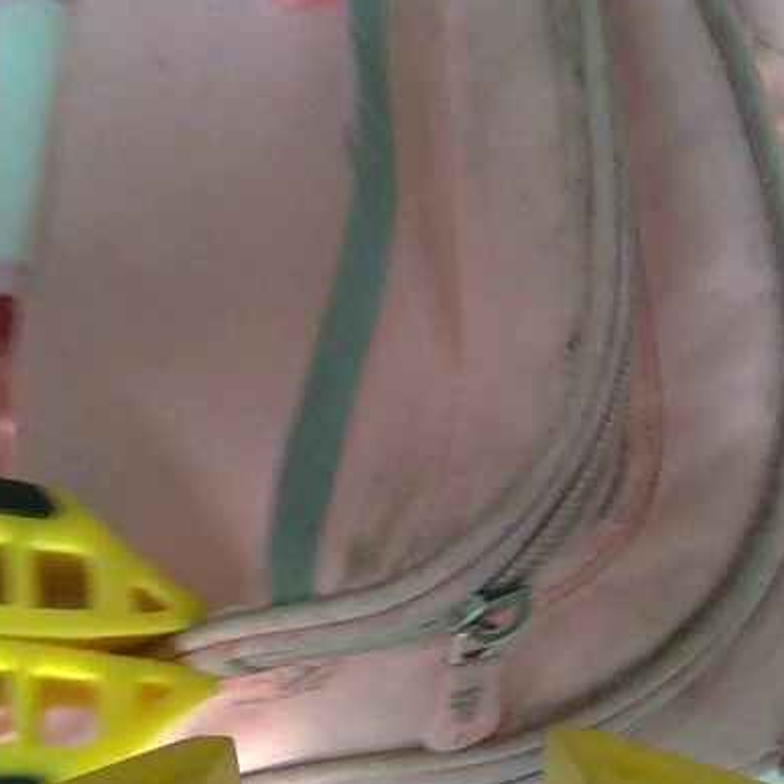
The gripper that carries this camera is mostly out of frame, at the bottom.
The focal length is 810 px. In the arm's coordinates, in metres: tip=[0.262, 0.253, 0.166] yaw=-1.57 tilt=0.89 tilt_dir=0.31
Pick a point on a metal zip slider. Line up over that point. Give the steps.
Metal zip slider: pixel (482, 626)
Where the gripper would land: (504, 780)
Offset right in the image ≈ 0.003 m
Offset up in the image ≈ 0.024 m
Image right, in the arm's axes = (cos(yaw), sin(yaw)) = (cos(-1.57), sin(-1.57)) = (0.001, -1.000)
Image up, in the arm's axes = (-sin(yaw), cos(yaw)) = (1.000, 0.001)
Move = offset right × image right + offset up × image up = 0.003 × (0.001, -1.000) + 0.024 × (1.000, 0.001) = (0.024, -0.003) m
Goal = tip + move = (0.262, 0.253) + (0.024, -0.003) = (0.286, 0.250) m
Length of the move = √(0.024² + (-0.003)²) = 0.024 m
Lined up already (within 0.02 m)? 0.024 ≥ 0.02, so no
